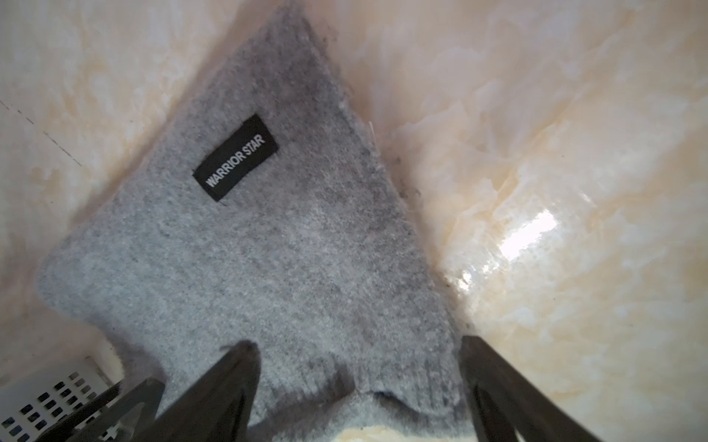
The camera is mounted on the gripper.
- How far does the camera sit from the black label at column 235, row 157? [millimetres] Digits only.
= 144
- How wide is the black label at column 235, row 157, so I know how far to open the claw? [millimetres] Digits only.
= 22
